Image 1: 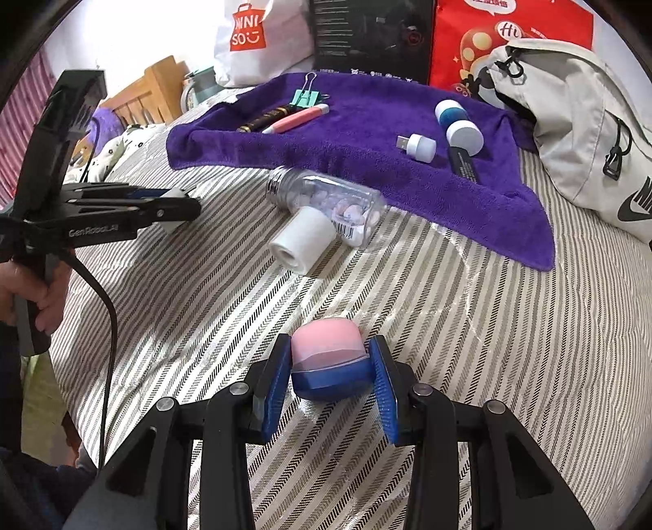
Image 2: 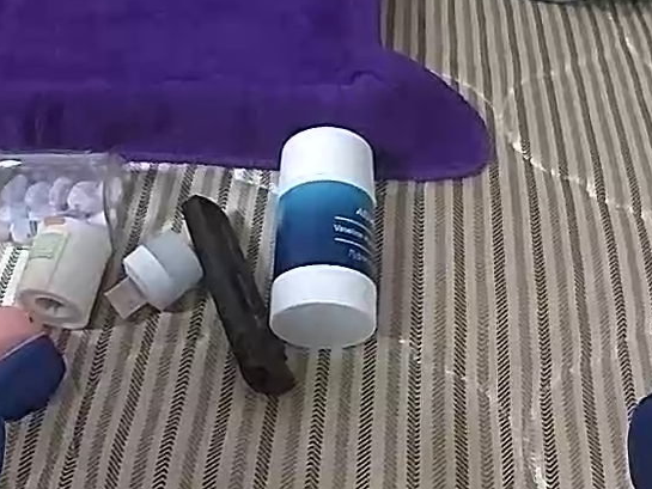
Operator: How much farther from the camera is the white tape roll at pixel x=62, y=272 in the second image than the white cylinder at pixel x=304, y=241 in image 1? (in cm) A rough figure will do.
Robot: 11cm.
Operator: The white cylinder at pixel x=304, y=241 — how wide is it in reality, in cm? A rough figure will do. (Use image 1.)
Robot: 3cm.
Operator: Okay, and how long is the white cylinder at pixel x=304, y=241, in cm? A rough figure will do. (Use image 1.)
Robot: 4cm.
